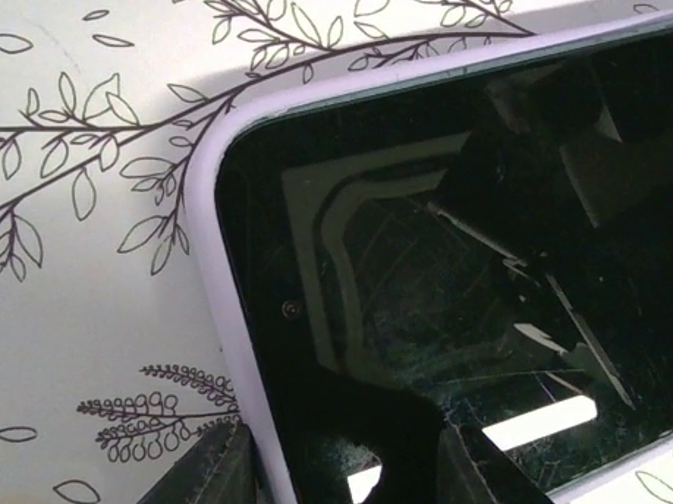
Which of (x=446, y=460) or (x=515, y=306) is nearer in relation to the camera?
(x=446, y=460)

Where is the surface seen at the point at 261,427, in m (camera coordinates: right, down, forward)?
(-0.011, 0.027, 0.097)

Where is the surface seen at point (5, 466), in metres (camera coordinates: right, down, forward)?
(-0.046, 0.030, 0.089)

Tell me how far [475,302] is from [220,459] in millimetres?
50

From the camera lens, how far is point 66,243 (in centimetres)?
9.2

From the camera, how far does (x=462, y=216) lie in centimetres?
10.7

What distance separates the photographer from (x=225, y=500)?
7.7 centimetres

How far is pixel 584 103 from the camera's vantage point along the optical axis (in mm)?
114

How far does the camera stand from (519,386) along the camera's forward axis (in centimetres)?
11.0

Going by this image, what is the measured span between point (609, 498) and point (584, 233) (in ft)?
0.17

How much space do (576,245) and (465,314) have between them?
2.5cm

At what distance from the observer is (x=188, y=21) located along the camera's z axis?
99 millimetres

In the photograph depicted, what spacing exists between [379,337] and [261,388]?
0.066 feet

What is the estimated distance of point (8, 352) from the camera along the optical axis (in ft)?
0.29

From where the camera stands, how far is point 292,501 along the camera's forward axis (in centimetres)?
9.8

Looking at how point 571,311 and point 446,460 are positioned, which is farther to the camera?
point 571,311

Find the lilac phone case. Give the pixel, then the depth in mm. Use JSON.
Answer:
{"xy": [206, 232], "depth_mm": 94}
